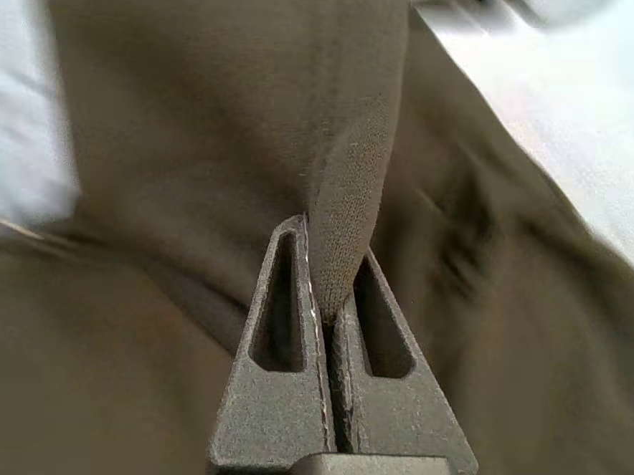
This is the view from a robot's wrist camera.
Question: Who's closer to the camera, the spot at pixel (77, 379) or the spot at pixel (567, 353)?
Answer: spot at pixel (77, 379)

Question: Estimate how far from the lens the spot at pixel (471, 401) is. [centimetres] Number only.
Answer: 34.5

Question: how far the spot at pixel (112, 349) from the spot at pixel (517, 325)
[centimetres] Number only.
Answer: 30.8

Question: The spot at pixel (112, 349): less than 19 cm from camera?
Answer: nope

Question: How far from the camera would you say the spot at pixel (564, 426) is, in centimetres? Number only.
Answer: 35.4

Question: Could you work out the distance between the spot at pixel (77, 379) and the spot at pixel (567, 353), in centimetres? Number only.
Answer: 36.2

